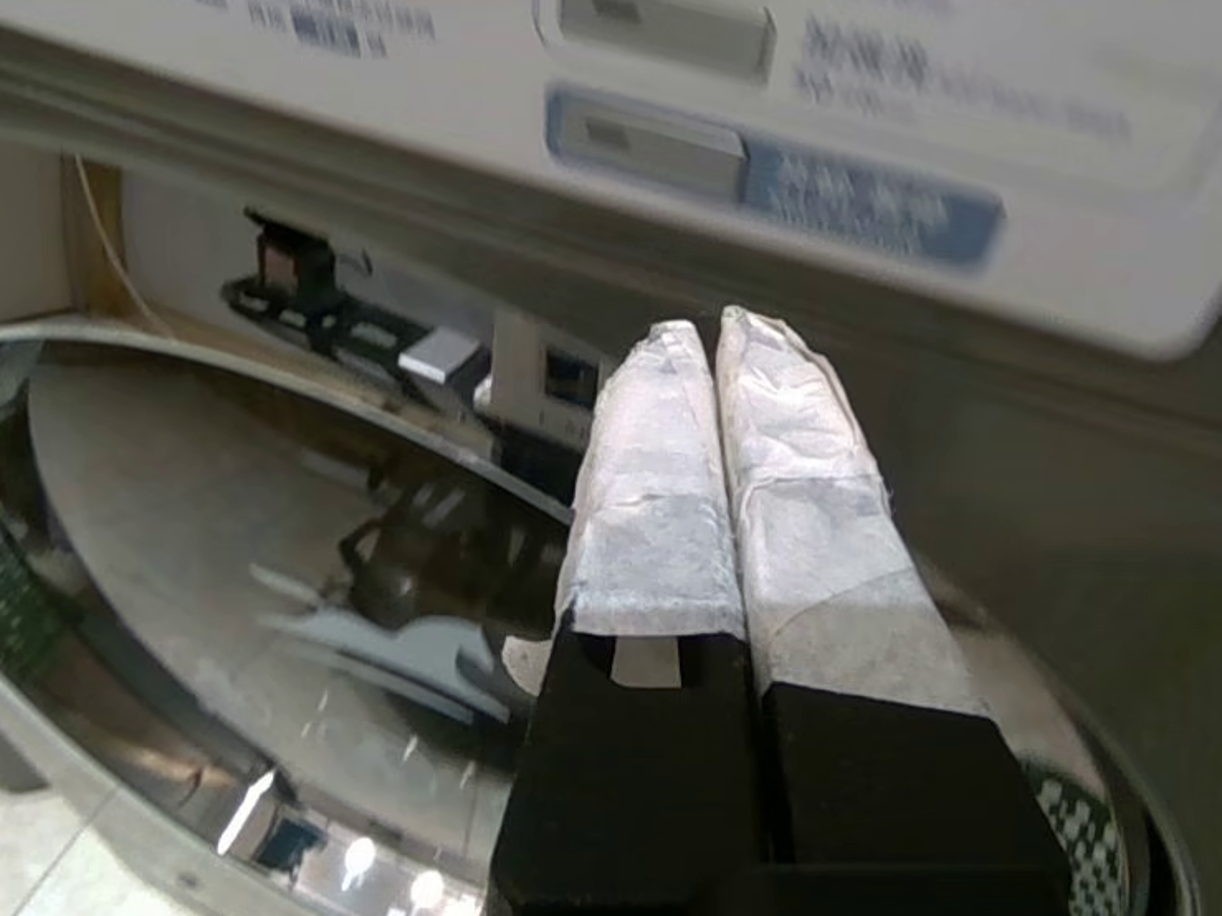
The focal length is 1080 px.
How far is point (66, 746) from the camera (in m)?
0.539
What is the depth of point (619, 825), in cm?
7.2
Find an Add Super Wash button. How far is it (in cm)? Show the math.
Position in the image: (887, 210)
Edge pixels: (546, 123), (996, 238)
Span in pixels = √((996 − 546)² + (238 − 123)²) = 464 px
Actual span ≈ 6.5 cm
Depth = focal length × actual span ÷ span in pixels = 1080 × 6.5 ÷ 464 = 15.1 cm
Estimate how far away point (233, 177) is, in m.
0.186
